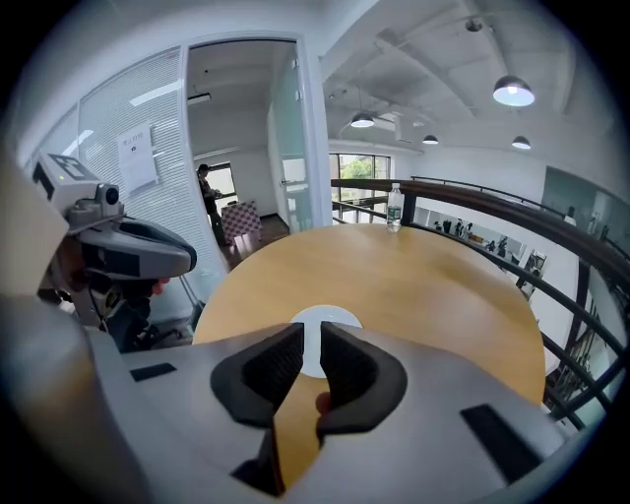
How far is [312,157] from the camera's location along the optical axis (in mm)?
1081

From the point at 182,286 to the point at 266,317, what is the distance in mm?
1206

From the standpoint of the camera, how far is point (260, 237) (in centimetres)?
289.0

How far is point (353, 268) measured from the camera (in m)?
0.46

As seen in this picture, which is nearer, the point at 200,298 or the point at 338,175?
the point at 200,298

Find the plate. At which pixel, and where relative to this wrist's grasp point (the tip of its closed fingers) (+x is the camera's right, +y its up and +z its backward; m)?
(331,314), offset (0.045, -0.089, -0.195)

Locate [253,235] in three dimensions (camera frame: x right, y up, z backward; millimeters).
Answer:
(-1330, 278, -3144)

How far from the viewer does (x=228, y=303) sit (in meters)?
0.37

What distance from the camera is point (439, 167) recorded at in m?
3.91

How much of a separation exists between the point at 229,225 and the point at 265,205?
184.0 centimetres

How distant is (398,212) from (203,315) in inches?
32.71

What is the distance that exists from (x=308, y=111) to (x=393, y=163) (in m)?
5.60

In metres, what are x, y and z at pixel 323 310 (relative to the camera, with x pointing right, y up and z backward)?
(0.021, -0.138, -0.313)

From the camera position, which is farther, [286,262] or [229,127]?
[229,127]

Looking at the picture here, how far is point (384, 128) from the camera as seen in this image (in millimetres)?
3352

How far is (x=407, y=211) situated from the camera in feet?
2.42

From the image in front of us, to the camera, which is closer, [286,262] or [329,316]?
[329,316]

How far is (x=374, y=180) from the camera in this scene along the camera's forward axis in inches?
35.93
